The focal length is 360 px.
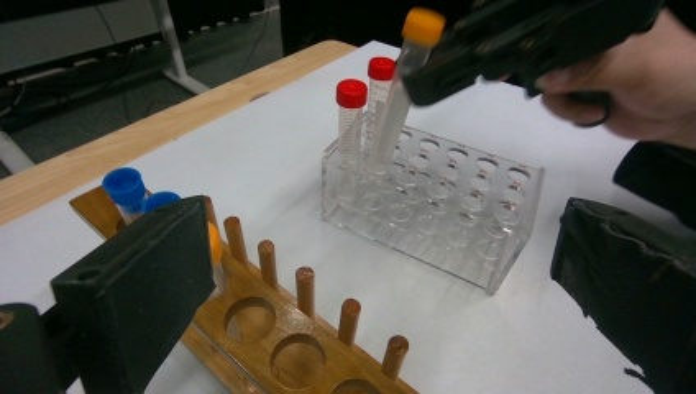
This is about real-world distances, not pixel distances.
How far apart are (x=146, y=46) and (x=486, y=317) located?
93.42 inches

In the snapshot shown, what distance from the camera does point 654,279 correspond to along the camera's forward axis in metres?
0.064

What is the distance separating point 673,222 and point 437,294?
0.255 metres

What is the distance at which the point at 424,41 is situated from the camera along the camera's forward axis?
194mm

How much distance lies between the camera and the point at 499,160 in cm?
28.1

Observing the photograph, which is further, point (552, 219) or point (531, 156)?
point (531, 156)

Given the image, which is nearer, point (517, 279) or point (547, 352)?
point (547, 352)

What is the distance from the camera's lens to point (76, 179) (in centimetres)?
36.8

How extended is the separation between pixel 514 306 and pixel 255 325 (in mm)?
189

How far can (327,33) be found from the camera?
1.544 metres

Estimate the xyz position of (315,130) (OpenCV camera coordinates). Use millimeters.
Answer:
(-38, -79, 421)

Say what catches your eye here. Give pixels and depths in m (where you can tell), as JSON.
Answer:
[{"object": "clear plastic rack", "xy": [460, 238]}, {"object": "wooden rack", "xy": [279, 343], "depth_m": 0.153}]

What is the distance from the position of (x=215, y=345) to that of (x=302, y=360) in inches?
3.02

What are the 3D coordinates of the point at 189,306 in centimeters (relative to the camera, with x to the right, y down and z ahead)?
(-3.5, 2.4, 7.8)

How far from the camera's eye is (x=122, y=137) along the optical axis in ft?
1.396

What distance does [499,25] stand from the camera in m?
0.217

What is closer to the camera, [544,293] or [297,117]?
[544,293]

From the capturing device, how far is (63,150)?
1349 millimetres
